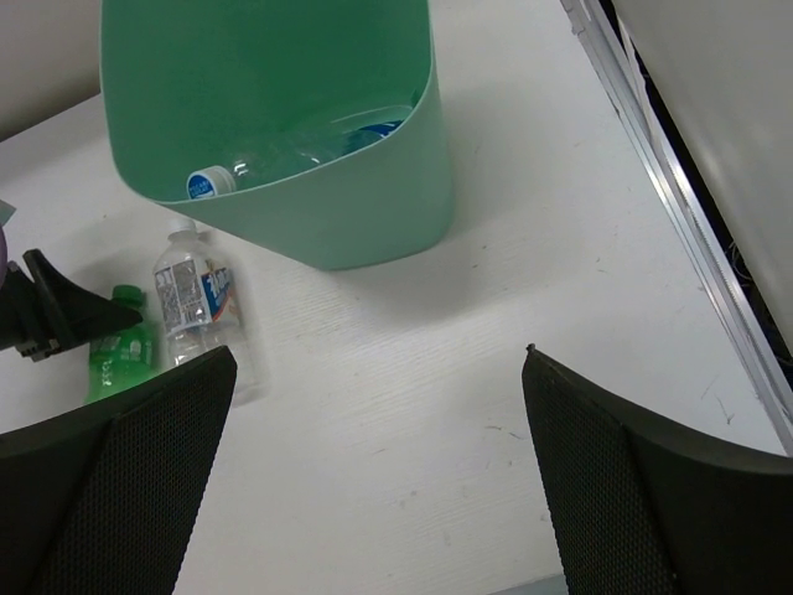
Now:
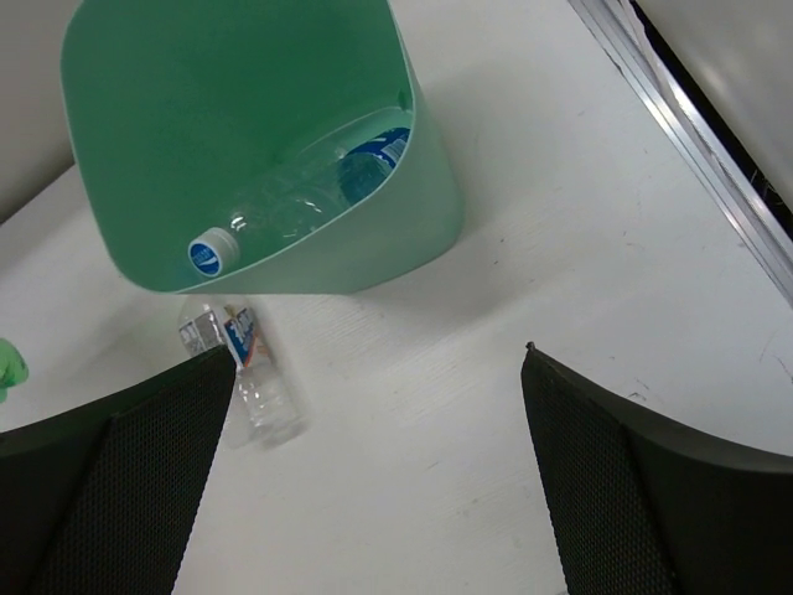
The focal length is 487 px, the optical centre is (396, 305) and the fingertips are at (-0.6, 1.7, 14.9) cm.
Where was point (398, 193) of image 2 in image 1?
[398, 156]
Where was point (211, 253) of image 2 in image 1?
[209, 187]
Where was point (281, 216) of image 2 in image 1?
[283, 169]
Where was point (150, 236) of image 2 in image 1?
[156, 154]
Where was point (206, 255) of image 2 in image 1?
[204, 188]
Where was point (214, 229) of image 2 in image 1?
[217, 167]
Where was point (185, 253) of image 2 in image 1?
[184, 182]
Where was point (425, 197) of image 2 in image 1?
[422, 173]
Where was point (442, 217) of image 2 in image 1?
[433, 205]
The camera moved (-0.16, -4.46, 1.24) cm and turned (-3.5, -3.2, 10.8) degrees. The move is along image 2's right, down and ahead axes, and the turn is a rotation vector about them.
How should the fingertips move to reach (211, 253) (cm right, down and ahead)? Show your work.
Same point in image 1: (209, 187)
Lens distortion: small
With the camera's turn undone = (209, 187) rotated by (3.5, 3.2, -10.8) degrees = (216, 193)
Parallax in y = 193 - 253 = -60 px
Pixels from centre = 193 - 305 = -112 px
Depth = (focal length * move down - pixels from centre * move ahead) / parallax = (487 * (-4.46) - (-112) * 1.24) / (-60) = (-2172.02 - (-138.88)) / (-60) = -2033.14 / (-60) = 33.9 cm
Right of the camera: about -13.0 cm
Down from the camera: about -3.6 cm
Offset = (right, down, depth) - fingertips = (-13.0, -3.6, 33.9) - (-0.6, 1.7, 14.9) = (-12.4, -5.3, 19.0) cm
If I closed now, would that point be between the fingertips? no
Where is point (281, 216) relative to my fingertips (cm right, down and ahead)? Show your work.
Same point in image 1: (283, 169)
Lens distortion: small
With the camera's turn undone = (283, 169) rotated by (3.5, 3.2, -10.8) degrees = (283, 160)
Parallax in y = 160 - 216 = -56 px
Pixels from centre = 160 - 305 = -145 px
Depth = (focal length * move down - pixels from centre * move ahead) / parallax = (487 * (-4.46) - (-145) * 1.24) / (-56) = (-2172.02 - (-179.8)) / (-56) = -1992.22 / (-56) = 35.6 cm
Right of the camera = (x - centre x) * depth / focal length = (281 - 396) * 35.6 / 487 = -8.4 cm
Down from the camera = (y - centre y) * depth / focal length = (216 - 305) * 35.6 / 487 = -6.5 cm
Offset = (right, down, depth) - fingertips = (-8.4, -6.5, 35.6) - (-0.6, 1.7, 14.9) = (-7.8, -8.2, 20.7) cm
If I closed now, would that point be between the fingertips? no
